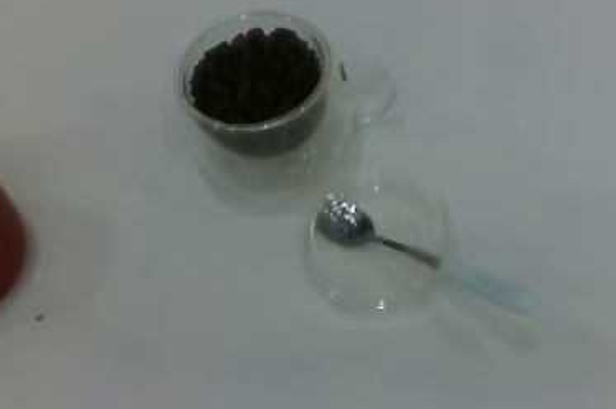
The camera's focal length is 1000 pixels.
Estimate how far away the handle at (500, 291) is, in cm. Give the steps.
True size ≈ 5.3 cm
Edges: (442, 267), (533, 306)
Size in pixels = √((533 - 442)² + (306 - 267)²) = 99 px
Depth = focal length × true size / size in pixels = 1000 × 5.3 / 99 = 53.5 cm
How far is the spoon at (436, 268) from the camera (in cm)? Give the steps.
True size ≈ 13.1 cm
Edges: (319, 210), (524, 313)
Size in pixels = √((524 - 319)² + (313 - 210)²) = 229 px
Depth = focal length × true size / size in pixels = 1000 × 13.1 / 229 = 57.2 cm
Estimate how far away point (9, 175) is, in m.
0.622
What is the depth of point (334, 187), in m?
0.589
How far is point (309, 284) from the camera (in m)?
0.557
